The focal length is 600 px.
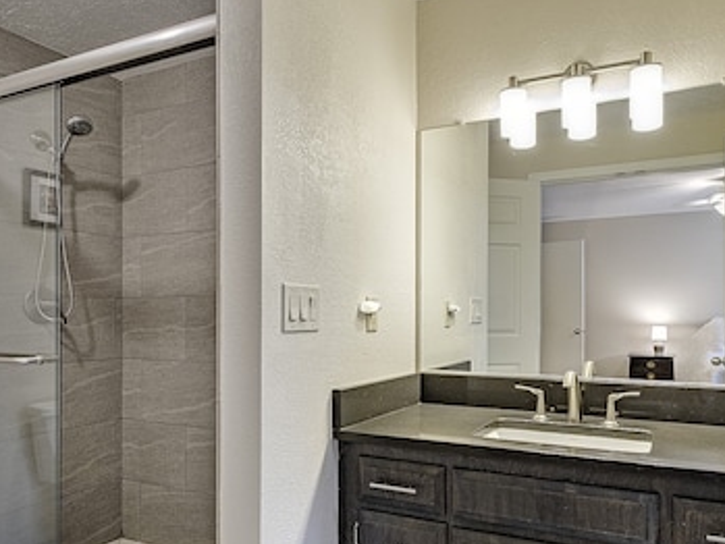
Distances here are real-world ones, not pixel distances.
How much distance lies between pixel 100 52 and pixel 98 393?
5.25 feet

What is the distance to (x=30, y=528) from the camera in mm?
2258

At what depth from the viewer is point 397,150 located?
7.33 ft

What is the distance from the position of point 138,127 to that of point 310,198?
5.51ft

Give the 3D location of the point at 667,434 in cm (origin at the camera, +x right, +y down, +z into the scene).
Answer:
(90, 48, 172)

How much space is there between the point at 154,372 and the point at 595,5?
2.39 m

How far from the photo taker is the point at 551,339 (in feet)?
7.03

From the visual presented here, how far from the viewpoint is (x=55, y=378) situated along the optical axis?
88.1 inches

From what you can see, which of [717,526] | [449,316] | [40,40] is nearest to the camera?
[717,526]

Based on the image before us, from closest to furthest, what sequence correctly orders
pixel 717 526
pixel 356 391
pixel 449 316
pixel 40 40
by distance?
pixel 717 526
pixel 356 391
pixel 449 316
pixel 40 40

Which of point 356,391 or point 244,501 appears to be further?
point 356,391

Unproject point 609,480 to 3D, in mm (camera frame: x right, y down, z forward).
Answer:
(603, 510, 1412)

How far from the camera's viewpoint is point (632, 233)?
2073 mm

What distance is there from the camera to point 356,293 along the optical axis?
1920mm

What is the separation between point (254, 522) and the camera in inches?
57.4

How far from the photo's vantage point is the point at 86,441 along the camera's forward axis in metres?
2.76

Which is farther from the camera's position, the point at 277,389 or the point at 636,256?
the point at 636,256

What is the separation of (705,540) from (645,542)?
0.42 ft

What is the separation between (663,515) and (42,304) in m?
2.25

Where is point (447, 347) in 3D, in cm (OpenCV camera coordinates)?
(33, 30, 230)

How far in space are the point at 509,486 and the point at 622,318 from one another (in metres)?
0.84

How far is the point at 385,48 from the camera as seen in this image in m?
2.18

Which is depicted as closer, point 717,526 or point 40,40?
point 717,526
